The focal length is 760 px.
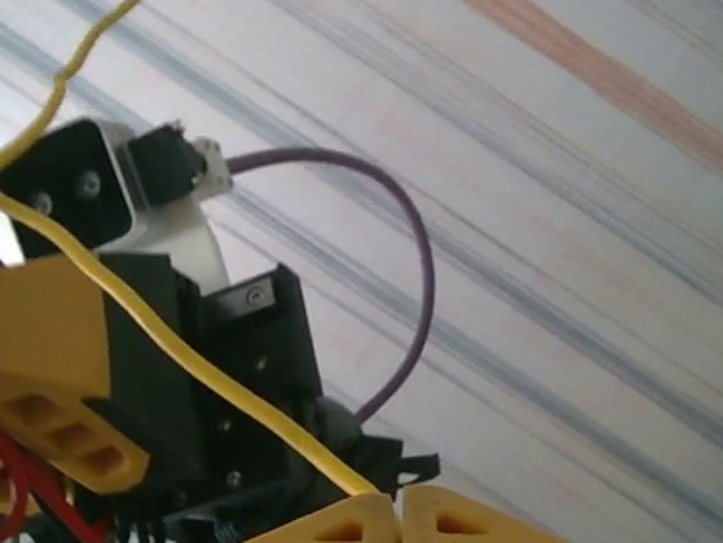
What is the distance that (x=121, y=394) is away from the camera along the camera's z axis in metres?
0.161

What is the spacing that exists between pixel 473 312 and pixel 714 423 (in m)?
0.266

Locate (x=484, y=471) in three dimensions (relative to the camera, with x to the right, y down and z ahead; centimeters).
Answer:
(12.5, 20.1, 75.6)

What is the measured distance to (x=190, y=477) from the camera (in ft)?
0.602

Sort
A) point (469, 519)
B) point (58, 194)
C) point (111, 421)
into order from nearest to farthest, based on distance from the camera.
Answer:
point (469, 519) < point (111, 421) < point (58, 194)

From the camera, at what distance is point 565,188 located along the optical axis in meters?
0.727

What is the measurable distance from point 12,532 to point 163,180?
0.112 meters

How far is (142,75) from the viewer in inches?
29.29

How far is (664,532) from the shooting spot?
748 millimetres

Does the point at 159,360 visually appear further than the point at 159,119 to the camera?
No

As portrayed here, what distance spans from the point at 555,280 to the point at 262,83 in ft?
1.135

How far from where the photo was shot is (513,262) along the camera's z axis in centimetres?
73.7

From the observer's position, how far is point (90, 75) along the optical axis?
747 millimetres

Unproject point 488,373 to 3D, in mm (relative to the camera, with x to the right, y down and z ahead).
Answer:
(127, 102, 748)

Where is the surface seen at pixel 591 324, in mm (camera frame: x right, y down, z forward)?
(229, 52, 736)

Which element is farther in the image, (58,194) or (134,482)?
(58,194)

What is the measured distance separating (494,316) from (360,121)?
23.3 cm

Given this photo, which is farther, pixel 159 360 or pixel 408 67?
pixel 408 67

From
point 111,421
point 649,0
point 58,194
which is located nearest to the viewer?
point 111,421

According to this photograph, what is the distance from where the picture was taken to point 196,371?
0.174m

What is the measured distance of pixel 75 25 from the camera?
744 millimetres

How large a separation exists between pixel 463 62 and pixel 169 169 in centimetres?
53.2

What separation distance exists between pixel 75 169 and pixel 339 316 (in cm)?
52.3
